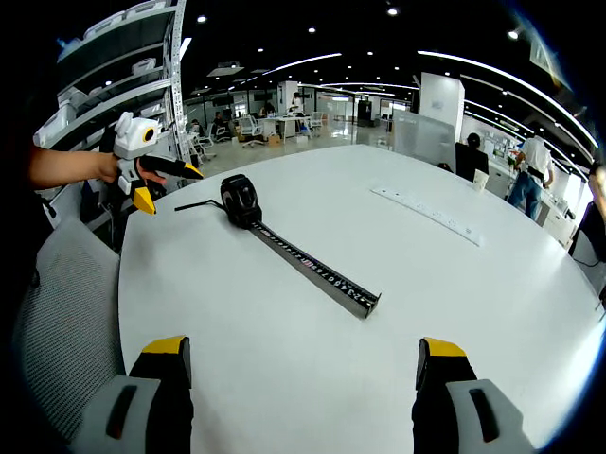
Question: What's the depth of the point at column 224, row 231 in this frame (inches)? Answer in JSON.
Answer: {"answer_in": 13.1}

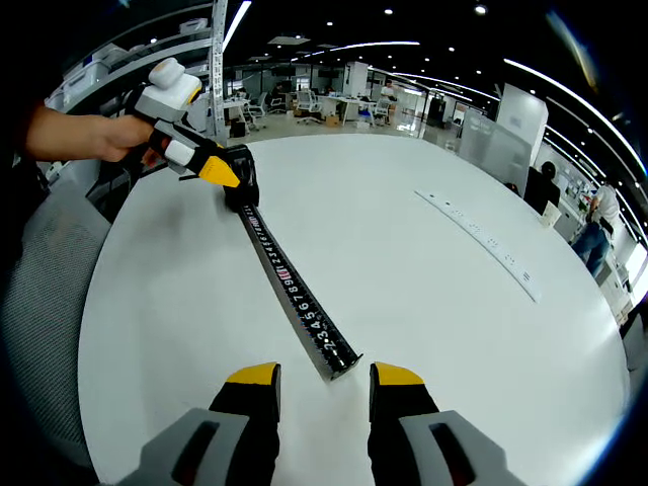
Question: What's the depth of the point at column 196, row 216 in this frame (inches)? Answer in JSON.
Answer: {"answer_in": 10.6}

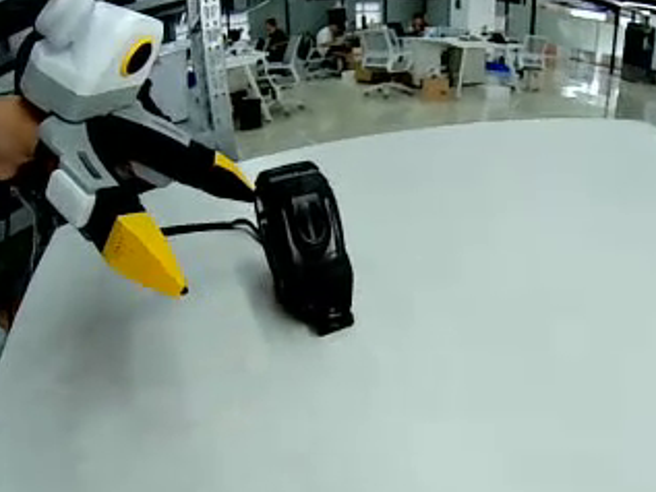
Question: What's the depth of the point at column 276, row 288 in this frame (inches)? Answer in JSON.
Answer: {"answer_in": 11.8}

